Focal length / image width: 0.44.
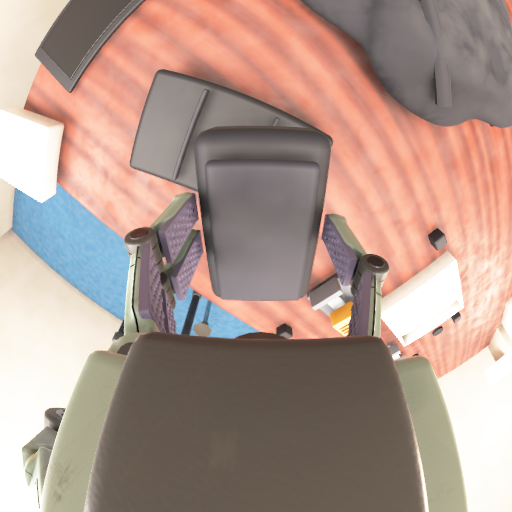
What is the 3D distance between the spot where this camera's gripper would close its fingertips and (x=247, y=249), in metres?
0.01

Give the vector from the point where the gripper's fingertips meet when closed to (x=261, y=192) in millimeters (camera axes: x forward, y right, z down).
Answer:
(-19, 0, -20)

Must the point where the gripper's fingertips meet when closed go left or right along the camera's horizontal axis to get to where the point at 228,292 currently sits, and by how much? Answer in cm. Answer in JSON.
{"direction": "left", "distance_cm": 2.2}

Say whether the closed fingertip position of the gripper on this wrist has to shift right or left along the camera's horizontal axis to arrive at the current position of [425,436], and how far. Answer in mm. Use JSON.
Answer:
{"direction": "right", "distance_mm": 29}

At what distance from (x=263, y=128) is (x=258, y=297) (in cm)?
11.1

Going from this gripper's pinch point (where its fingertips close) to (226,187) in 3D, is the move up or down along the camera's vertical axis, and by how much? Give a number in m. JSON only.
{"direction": "up", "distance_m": 0.023}

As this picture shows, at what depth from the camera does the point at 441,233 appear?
31.0 cm

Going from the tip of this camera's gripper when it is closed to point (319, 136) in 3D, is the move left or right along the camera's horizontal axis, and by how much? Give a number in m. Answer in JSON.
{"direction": "right", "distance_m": 0.032}

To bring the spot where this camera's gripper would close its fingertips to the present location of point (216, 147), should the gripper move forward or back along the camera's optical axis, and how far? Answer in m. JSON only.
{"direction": "back", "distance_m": 0.022}

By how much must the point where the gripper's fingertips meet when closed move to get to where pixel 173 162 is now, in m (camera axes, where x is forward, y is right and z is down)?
(0.105, -0.099, -0.097)

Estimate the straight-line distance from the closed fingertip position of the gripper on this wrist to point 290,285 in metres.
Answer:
0.04

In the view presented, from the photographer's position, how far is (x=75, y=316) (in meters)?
1.44

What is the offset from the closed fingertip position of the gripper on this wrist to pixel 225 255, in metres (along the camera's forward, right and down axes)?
(0.005, -0.022, 0.012)

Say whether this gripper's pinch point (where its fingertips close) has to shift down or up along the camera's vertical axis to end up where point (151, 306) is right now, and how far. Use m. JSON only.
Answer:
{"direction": "down", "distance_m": 0.027}

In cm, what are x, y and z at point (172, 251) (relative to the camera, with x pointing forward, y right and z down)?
(10.1, -3.9, -0.2)

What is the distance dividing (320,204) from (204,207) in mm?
70

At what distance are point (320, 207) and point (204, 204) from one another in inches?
2.77

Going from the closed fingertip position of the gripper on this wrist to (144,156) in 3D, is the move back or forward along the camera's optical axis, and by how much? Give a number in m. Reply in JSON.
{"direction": "forward", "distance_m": 0.098}

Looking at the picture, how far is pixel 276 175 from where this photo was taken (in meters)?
0.11

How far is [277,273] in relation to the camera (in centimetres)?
14.5
